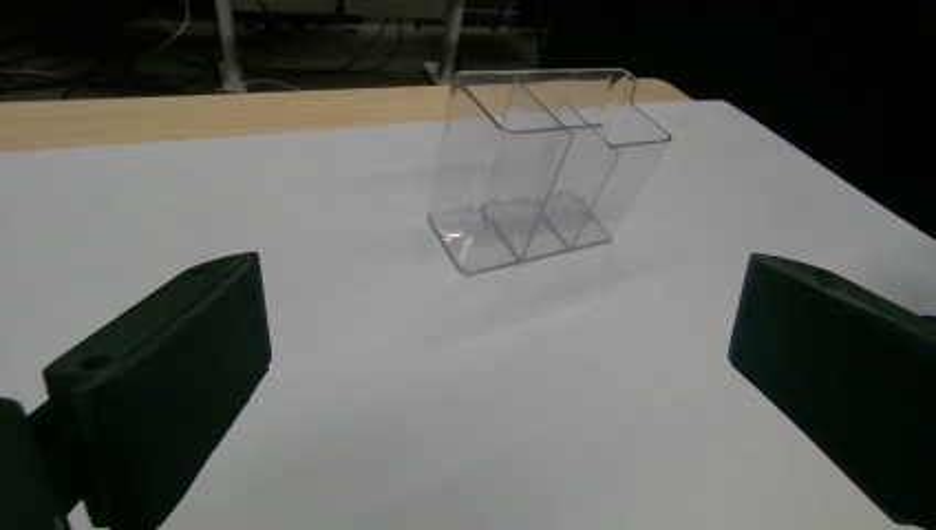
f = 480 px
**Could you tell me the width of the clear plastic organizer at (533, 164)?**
13.5 centimeters

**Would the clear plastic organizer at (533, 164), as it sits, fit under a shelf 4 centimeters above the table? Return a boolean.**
False

